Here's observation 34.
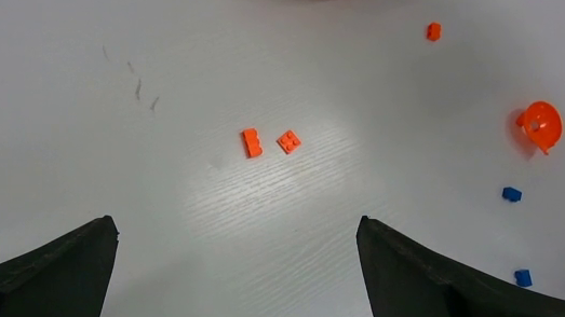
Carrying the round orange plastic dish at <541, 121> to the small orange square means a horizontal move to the left in the frame.
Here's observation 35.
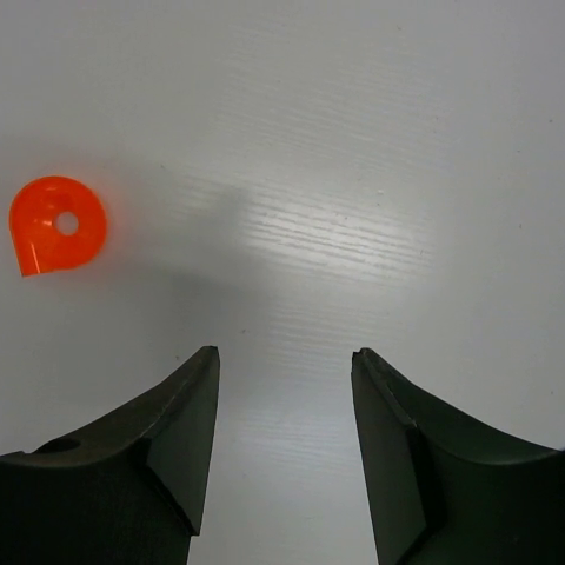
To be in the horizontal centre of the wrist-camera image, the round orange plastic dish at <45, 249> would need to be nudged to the right.
